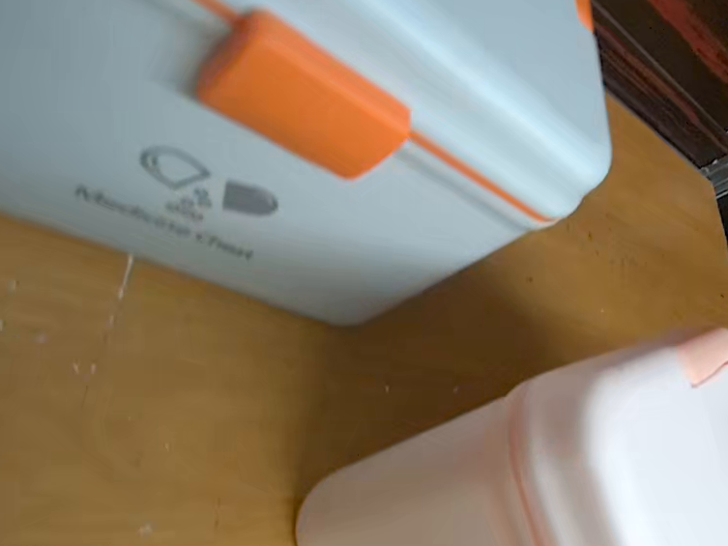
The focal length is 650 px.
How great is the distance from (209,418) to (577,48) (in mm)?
193

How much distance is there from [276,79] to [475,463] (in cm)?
11.3

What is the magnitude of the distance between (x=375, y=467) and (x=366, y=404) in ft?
0.255

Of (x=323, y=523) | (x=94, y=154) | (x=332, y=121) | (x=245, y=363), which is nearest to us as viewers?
(x=332, y=121)

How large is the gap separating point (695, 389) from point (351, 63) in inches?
5.95

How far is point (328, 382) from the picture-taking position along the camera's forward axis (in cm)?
31.6

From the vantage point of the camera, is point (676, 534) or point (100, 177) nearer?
point (676, 534)

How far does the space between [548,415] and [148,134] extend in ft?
0.446

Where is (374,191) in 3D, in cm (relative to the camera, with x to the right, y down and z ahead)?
(0.6, -2.4, 22.6)

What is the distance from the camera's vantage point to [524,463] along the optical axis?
0.180 meters

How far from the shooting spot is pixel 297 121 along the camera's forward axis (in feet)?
0.628

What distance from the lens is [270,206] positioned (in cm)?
24.0

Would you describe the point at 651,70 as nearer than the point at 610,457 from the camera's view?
No

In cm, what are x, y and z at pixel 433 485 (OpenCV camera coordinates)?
(2.3, 6.6, 21.2)

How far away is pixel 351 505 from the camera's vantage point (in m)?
0.247

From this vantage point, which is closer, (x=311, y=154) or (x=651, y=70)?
(x=311, y=154)

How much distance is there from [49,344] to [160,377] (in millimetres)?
35

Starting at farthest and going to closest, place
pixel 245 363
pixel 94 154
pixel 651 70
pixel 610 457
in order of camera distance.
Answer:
pixel 651 70 > pixel 245 363 > pixel 94 154 > pixel 610 457

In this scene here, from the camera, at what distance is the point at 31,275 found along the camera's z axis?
264 mm

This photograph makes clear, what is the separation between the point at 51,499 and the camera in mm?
238

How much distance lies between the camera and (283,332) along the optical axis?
1.026 ft

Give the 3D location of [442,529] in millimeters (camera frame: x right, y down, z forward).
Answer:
(25, 78, 206)

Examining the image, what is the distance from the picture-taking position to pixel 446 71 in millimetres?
187
